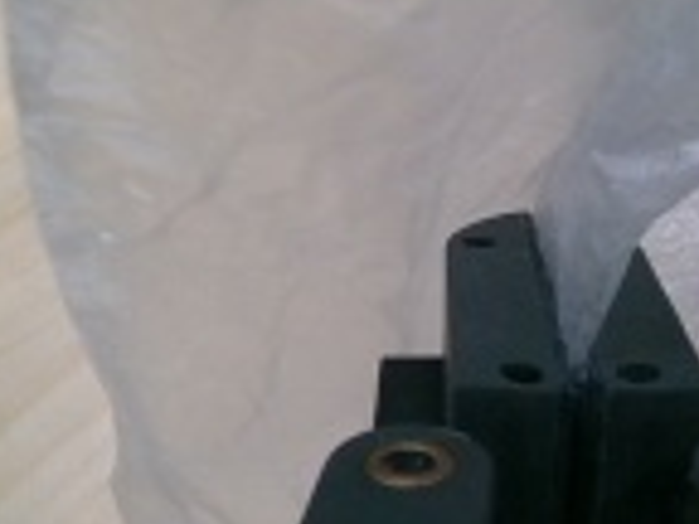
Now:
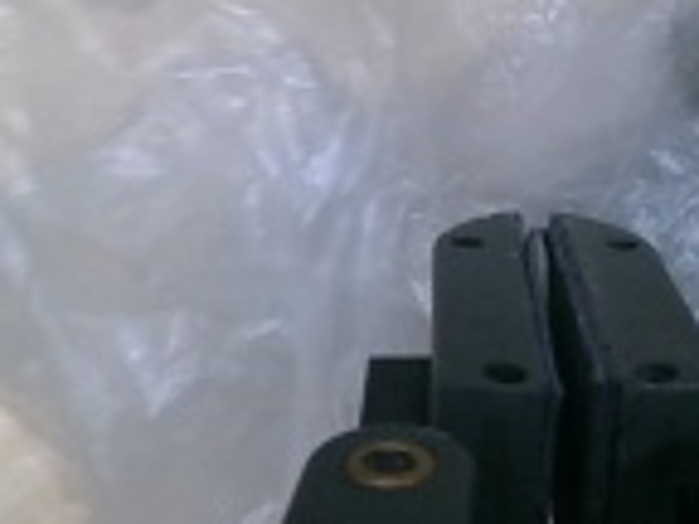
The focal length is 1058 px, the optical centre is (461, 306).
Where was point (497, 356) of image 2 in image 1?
on the gripper
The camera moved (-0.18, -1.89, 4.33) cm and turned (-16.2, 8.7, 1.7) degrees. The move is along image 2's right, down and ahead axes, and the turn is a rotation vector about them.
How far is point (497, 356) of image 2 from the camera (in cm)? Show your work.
Same point in image 1: it moves with the camera, so can't triangulate
Estimated depth ≈ 8.7 cm
